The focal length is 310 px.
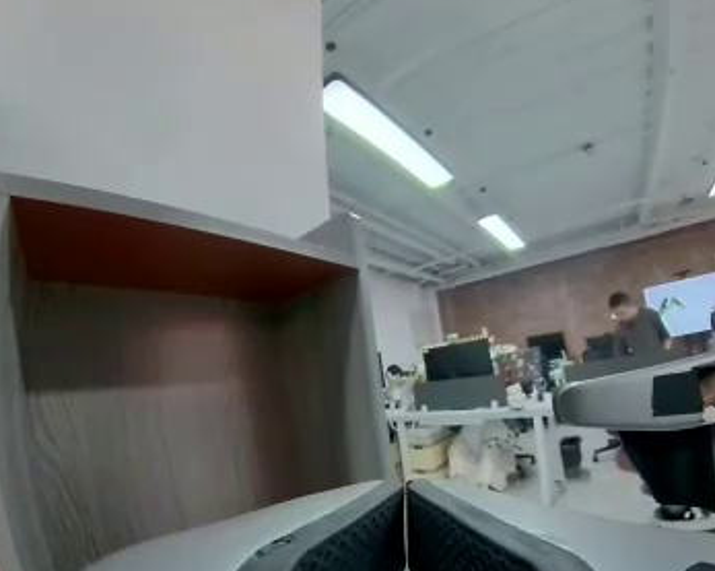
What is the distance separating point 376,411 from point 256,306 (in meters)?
0.18

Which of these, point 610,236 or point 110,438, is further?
point 610,236

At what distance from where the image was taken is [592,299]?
3.46 metres

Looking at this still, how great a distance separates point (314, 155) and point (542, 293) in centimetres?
424.1

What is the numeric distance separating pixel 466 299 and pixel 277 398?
14.531 ft

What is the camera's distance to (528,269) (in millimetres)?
4047

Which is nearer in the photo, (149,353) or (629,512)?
(149,353)

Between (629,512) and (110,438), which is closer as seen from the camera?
(110,438)

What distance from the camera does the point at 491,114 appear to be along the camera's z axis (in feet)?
7.03

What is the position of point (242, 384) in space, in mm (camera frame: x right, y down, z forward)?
(-119, 97, 299)

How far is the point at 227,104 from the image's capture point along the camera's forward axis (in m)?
0.40

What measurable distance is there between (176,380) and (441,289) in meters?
4.66

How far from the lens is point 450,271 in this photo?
14.799ft

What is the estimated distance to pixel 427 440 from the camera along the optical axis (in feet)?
7.85

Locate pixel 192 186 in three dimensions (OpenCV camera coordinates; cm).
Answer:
(-17.9, -11.1, 32.4)

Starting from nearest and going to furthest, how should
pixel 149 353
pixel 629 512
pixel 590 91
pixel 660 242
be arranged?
pixel 149 353 → pixel 629 512 → pixel 590 91 → pixel 660 242

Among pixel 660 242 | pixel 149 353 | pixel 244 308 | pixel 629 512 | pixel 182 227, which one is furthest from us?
pixel 660 242

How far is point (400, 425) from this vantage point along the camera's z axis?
255.1 centimetres

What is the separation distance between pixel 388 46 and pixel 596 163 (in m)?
2.48

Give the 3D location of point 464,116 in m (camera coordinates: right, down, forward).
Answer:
(0.768, -1.287, 2.157)

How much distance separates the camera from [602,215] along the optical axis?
3423 mm

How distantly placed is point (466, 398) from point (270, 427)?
2.19 metres

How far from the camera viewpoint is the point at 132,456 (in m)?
0.20
